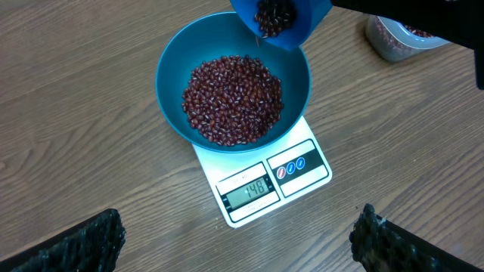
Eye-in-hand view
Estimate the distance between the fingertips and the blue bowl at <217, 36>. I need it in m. 0.271
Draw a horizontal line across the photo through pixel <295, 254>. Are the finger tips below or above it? above
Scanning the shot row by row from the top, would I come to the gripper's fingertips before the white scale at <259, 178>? no
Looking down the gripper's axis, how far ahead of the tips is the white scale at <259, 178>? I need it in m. 0.193
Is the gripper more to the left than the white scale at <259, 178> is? yes
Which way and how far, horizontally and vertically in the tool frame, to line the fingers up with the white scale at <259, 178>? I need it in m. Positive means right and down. [0.022, 0.118]
